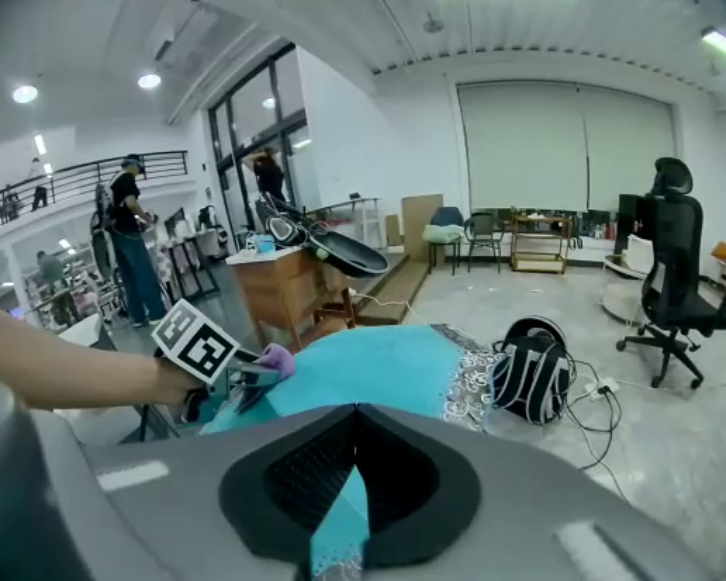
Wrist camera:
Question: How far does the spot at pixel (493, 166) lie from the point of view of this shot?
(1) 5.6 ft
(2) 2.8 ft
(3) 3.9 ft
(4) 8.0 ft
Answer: (4)

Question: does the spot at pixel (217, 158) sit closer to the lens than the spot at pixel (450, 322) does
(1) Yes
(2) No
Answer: (2)

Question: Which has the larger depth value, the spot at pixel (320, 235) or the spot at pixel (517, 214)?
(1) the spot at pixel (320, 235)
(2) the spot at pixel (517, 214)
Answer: (2)

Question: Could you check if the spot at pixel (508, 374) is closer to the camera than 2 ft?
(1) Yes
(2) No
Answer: (2)

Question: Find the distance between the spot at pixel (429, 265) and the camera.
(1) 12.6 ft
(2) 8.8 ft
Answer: (2)

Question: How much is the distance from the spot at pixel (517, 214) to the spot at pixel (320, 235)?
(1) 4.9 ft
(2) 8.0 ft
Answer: (2)

